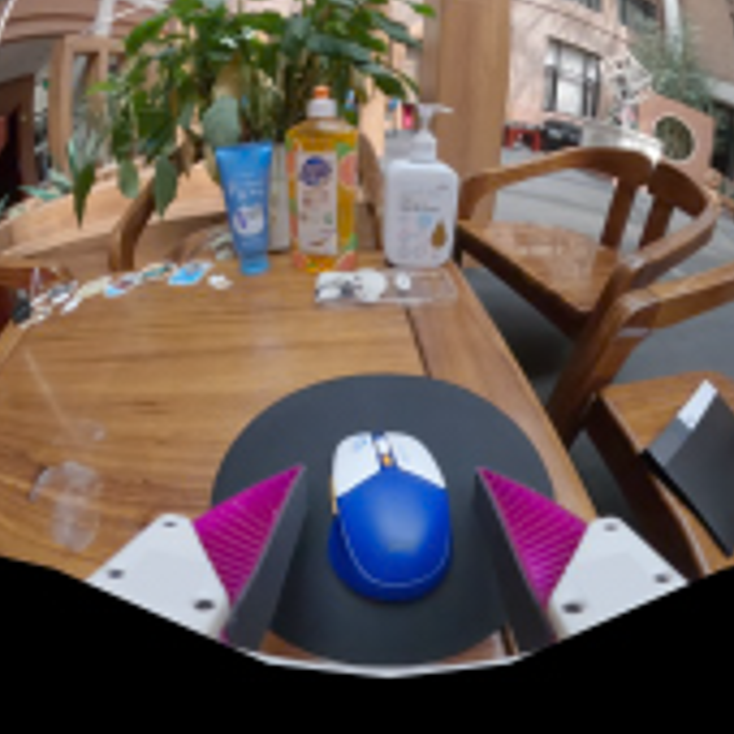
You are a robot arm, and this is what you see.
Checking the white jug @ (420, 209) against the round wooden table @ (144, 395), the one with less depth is the round wooden table.
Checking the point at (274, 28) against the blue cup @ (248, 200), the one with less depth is the blue cup @ (248, 200).
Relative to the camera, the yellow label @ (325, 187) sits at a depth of 0.374 m.
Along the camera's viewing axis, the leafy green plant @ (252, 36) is 0.557 m out.
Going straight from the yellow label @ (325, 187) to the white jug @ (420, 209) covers 0.110 m.
